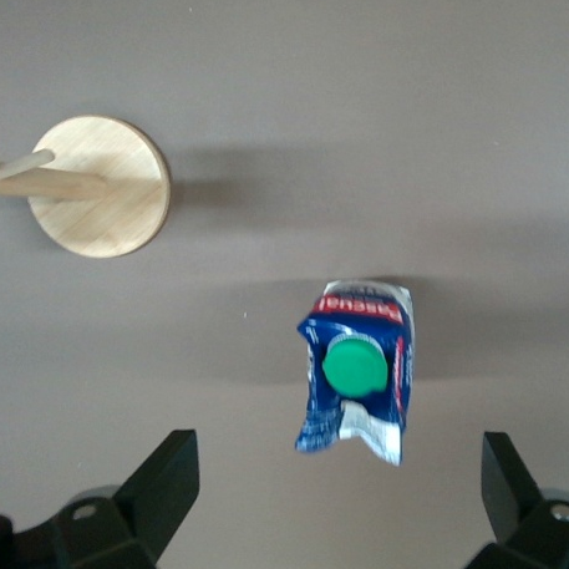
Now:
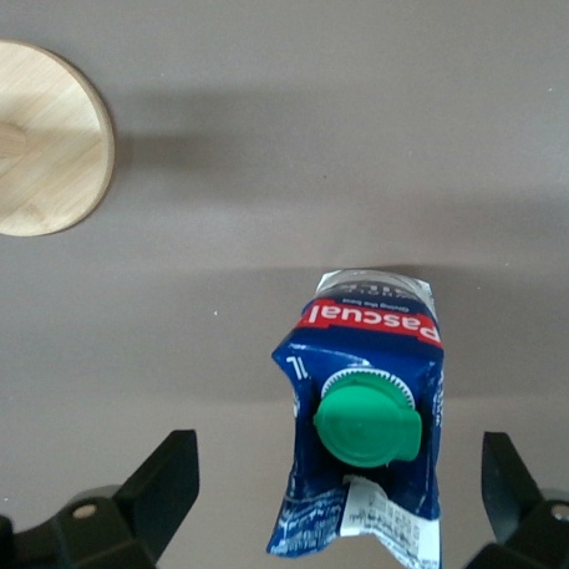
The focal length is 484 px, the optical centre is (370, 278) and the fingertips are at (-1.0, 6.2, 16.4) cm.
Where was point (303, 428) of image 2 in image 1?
[316, 373]
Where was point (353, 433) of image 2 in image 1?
[347, 374]
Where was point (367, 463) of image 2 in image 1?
[355, 392]
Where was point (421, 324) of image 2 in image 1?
[390, 309]
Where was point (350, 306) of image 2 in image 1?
[345, 300]
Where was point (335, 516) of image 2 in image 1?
[336, 425]
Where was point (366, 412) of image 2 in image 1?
[354, 362]
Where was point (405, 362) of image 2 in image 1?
[379, 333]
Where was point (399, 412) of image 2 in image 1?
[374, 362]
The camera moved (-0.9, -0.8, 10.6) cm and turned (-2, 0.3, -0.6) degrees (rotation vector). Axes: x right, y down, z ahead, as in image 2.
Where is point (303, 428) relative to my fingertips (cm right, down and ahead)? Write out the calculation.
In image 1: (316, 373)
Lens distortion: small
Corrected for the turn = (316, 373) rotated by (2, -0.3, 0.6) degrees = (313, 355)
Parallax in y = 355 - 428 = -73 px
Pixels from centre = 355 - 278 = 77 px
Depth = (focal length * move down - pixels from centre * move ahead) / parallax = (484 * (-0.8) - 77 * 10.6) / (-73) = (-387.2 - 816.2) / (-73) = -1203.4 / (-73) = 16.5 cm
Right of the camera = (x - centre x) * depth / focal length = (303 - 370) * 16.5 / 484 = -2.3 cm
Down from the camera = (y - centre y) * depth / focal length = (428 - 278) * 16.5 / 484 = 5.1 cm
From the fingertips = (right, down, depth) - fingertips = (-2.3, 5.1, 16.5) - (-1.0, 6.2, 16.4) = (-1.3, -1.1, 0.1) cm
If I closed now, would that point be between the fingertips? maybe
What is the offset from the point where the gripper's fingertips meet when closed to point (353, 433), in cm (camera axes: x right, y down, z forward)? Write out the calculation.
In image 1: (347, 374)
Lens distortion: small
Corrected for the turn = (347, 374) rotated by (2, -0.3, 0.6) degrees = (344, 356)
Parallax in y = 356 - 433 = -77 px
Pixels from centre = 356 - 278 = 78 px
Depth = (focal length * move down - pixels from centre * move ahead) / parallax = (484 * (-0.8) - 78 * 10.6) / (-77) = (-387.2 - 826.8) / (-77) = -1214 / (-77) = 15.8 cm
Right of the camera = (x - centre x) * depth / focal length = (353 - 370) * 15.8 / 484 = -0.6 cm
Down from the camera = (y - centre y) * depth / focal length = (433 - 278) * 15.8 / 484 = 5.1 cm
From the fingertips = (right, down, depth) - fingertips = (-0.6, 5.1, 15.8) - (-1.0, 6.2, 16.4) = (0.4, -1.1, -0.6) cm
If I closed now, would that point be between the fingertips? maybe
